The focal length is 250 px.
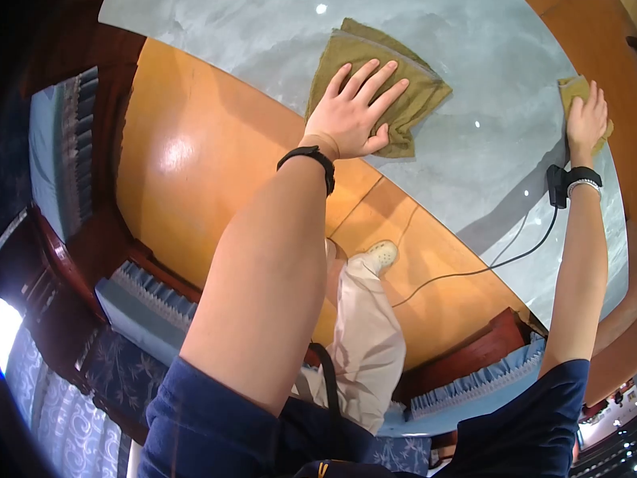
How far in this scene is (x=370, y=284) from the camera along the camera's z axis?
86.9 centimetres

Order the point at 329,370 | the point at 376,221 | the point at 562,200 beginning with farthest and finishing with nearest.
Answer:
the point at 376,221 > the point at 329,370 > the point at 562,200

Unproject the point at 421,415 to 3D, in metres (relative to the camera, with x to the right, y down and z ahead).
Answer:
(0.604, 1.135, 1.175)

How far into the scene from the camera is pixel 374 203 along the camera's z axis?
86.1cm

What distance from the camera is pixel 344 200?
2.830ft

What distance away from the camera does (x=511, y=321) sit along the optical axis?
1.031m

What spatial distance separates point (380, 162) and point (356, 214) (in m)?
0.568

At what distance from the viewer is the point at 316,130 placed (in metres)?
0.303

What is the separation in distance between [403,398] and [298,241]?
1724 millimetres

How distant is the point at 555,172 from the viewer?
24.1 centimetres

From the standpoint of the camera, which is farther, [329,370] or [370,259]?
[370,259]

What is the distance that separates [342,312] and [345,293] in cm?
7.3

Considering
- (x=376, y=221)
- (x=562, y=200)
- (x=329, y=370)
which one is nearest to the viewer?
(x=562, y=200)

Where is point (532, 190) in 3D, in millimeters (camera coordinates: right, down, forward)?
(361, -89, 300)

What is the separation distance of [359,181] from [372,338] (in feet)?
1.638

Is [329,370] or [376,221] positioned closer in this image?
[329,370]

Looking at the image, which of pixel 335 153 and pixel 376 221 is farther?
pixel 376 221

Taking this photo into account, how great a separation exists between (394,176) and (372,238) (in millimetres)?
622

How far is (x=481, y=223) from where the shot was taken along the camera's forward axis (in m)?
0.360

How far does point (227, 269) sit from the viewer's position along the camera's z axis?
4.37 inches

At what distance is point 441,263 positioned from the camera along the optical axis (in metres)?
0.972

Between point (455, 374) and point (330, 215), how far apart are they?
48.70 inches

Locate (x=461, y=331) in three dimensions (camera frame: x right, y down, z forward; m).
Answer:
(0.856, 0.573, 1.246)
